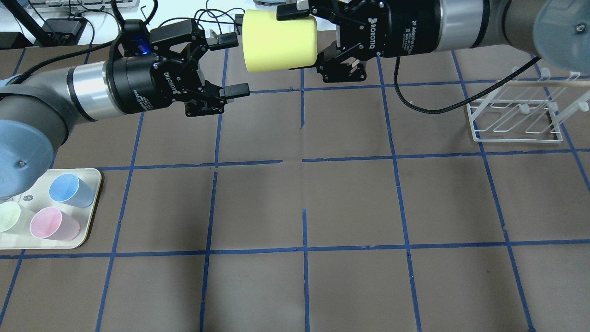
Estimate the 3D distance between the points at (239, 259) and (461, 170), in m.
0.614
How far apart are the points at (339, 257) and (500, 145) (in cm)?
53.3
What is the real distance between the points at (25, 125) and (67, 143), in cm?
71.9
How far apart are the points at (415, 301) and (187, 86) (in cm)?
65.1
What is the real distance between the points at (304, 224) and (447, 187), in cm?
38.1
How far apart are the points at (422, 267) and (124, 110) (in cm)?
69.0
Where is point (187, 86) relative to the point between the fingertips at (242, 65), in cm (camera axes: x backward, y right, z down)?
0.4, -7.7, 3.0
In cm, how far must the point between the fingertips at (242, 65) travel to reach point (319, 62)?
11.3
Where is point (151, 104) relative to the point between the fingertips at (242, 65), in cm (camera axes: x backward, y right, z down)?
2.3, -11.9, 6.0
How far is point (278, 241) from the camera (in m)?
0.797
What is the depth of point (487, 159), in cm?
86.0
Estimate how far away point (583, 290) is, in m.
0.719
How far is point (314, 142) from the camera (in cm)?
90.5
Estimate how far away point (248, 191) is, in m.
0.859
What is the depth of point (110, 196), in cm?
87.1
